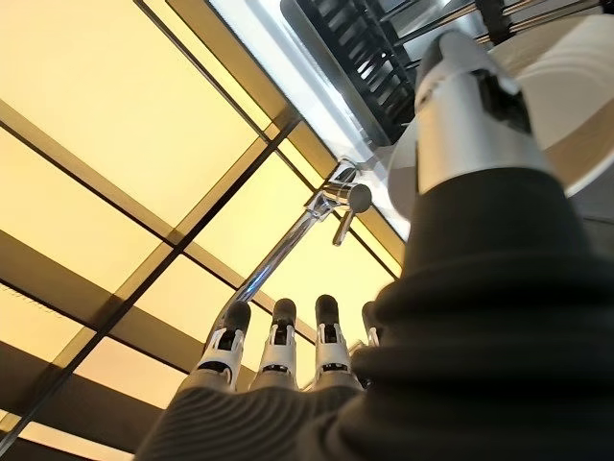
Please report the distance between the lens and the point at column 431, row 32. The point at column 431, row 32 sits about 33.7cm away.
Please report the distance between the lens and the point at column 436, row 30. The point at column 436, row 30 sits about 33.1cm away.
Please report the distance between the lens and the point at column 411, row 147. The point at column 411, row 147 sits about 32.2cm away.
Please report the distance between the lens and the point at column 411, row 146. The point at column 411, row 146 sits about 32.2cm away.
